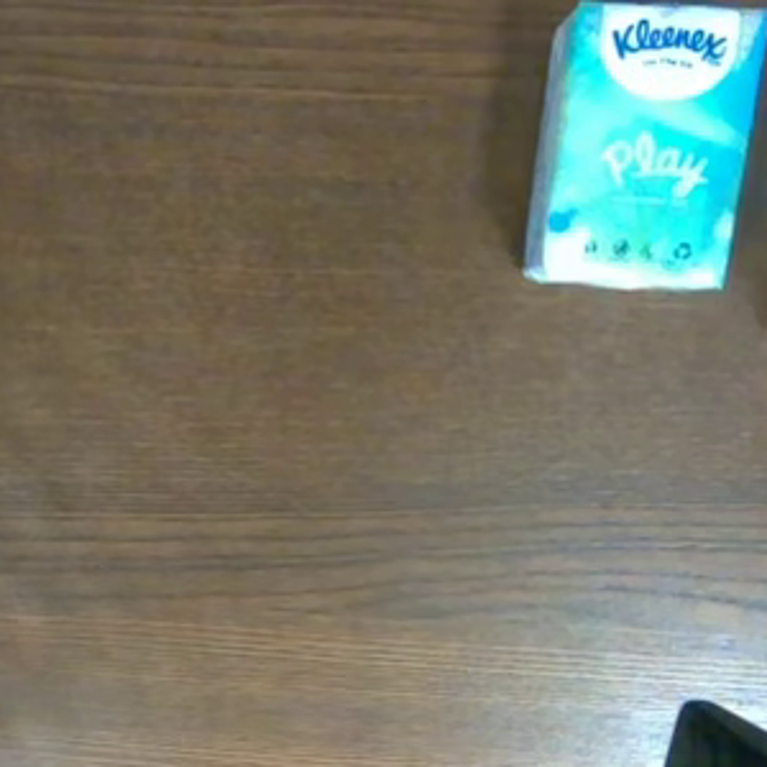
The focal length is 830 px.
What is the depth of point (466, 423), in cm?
27.6
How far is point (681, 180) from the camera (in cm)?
23.1
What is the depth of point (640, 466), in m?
0.274
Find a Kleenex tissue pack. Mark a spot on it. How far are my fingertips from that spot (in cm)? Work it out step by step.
Where the fingertips would meet: pixel (257, 753), depth: about 9.5 cm
Kleenex tissue pack: pixel (658, 62), depth: about 22.6 cm
Forward = object depth - fingertip depth = 22.6 - 9.5 = 13.1 cm
Right of the fingertips: about 10.9 cm
Down from the fingertips: about -14.3 cm
Distance = sqrt(forward^2 + right^2 + down^2) = sqrt(13.1^2 + 10.9^2 + (-14.3)^2) = 22.2 cm
